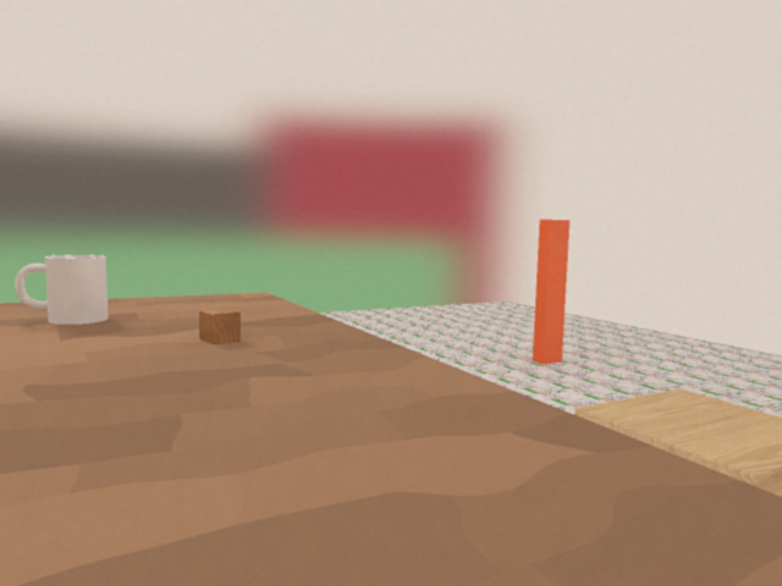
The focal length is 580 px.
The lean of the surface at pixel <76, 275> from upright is 0 degrees.
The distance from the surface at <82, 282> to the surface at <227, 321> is 22.7 cm.
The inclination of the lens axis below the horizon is 7 degrees.
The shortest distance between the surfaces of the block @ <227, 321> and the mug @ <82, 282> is 18.6 cm.
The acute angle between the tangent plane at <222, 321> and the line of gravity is 0 degrees.
